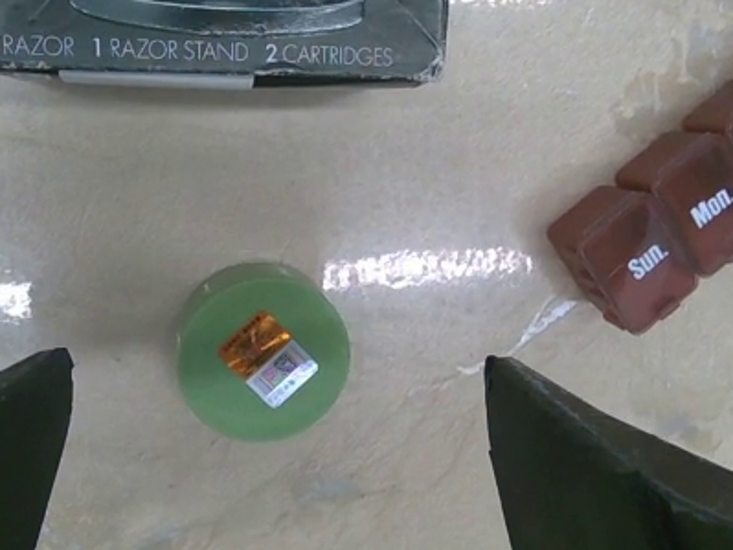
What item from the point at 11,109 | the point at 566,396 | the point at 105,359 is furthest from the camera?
the point at 105,359

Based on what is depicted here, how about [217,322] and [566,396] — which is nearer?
[566,396]

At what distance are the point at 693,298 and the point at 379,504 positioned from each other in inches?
5.12

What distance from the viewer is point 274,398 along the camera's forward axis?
20.4 centimetres

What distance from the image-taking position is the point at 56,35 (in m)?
0.133

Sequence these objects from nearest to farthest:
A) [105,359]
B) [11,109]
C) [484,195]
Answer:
1. [11,109]
2. [105,359]
3. [484,195]

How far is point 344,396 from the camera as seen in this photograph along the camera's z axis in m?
0.229

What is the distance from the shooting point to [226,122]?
198 mm

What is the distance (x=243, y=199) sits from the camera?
20.4 centimetres

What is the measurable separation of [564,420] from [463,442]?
143 mm

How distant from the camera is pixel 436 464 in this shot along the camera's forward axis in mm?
245

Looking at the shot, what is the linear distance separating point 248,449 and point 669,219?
0.145 meters

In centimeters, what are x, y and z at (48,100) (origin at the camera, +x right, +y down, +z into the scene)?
(-8.5, -4.6, 18.3)

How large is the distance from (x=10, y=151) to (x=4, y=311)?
0.045 metres

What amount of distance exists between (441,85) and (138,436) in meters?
0.139

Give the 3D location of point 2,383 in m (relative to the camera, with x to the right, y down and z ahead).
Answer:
(-0.061, 0.018, 0.116)

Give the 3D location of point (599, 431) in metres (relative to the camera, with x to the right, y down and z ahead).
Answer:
(0.032, 0.022, 0.103)

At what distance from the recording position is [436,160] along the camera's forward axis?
0.218m

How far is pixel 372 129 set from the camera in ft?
0.689

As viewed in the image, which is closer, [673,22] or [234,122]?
[234,122]

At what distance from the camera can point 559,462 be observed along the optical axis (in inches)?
4.18

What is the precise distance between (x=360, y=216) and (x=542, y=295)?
68mm

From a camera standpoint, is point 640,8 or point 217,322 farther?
point 640,8
